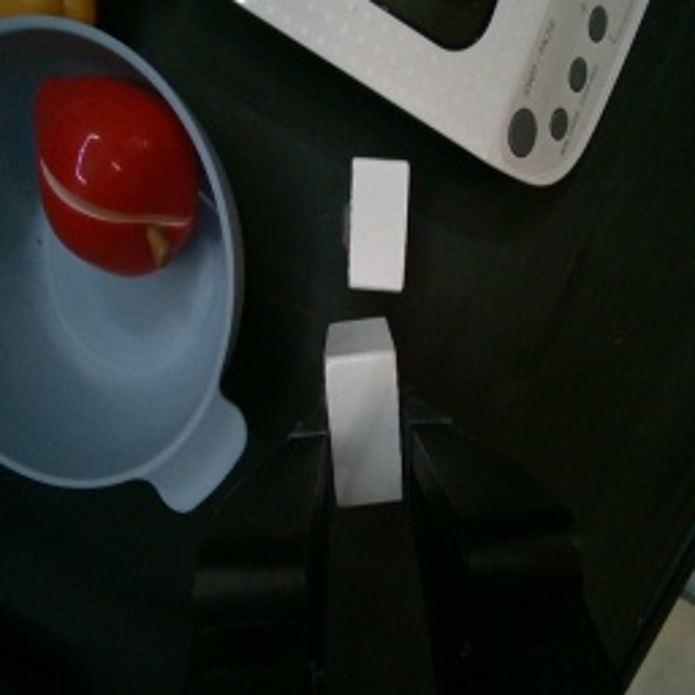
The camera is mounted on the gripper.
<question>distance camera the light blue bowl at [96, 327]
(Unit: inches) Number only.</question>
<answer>7.8</answer>
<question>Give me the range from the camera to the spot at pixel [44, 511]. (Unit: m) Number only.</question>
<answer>0.226</answer>
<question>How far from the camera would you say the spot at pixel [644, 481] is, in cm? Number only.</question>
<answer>21.4</answer>
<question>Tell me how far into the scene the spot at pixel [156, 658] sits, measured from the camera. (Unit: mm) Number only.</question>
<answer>240</answer>
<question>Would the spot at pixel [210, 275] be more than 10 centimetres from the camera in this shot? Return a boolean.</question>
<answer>True</answer>
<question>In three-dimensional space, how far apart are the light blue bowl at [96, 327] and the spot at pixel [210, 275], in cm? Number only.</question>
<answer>5.8</answer>
